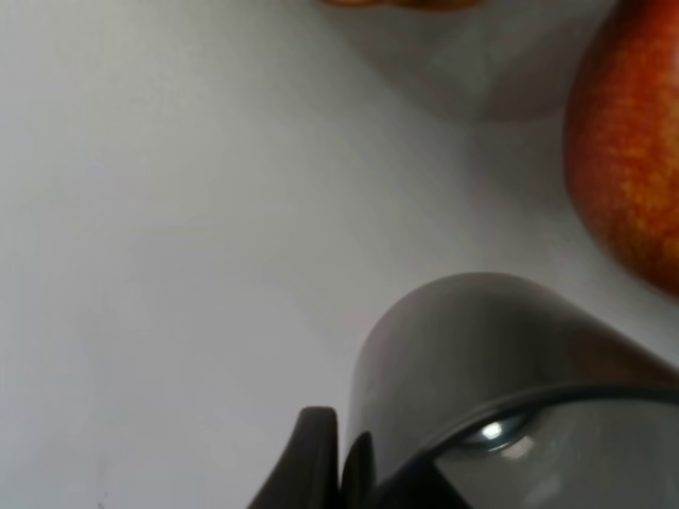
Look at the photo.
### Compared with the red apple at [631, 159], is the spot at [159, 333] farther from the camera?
yes

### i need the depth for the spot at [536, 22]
approx. 6.4 in

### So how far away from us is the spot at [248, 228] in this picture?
approx. 7.0 in

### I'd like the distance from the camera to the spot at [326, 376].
approx. 7.1 in

